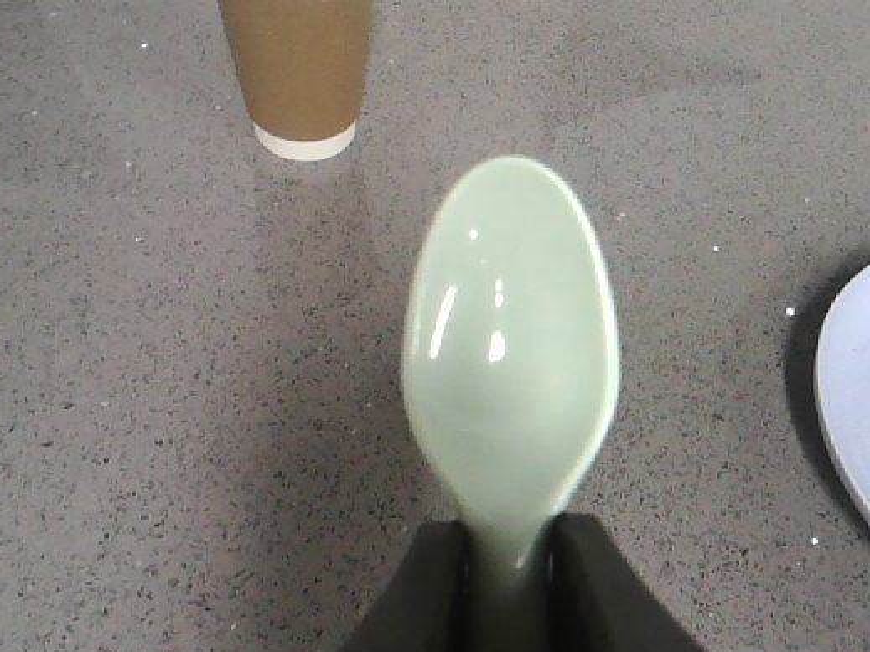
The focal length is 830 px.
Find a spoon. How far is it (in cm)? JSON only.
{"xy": [510, 364], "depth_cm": 12.4}
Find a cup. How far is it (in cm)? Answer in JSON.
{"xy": [300, 51], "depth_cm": 40.1}
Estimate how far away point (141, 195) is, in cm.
44.8
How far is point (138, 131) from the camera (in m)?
0.472
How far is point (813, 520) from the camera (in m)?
0.400
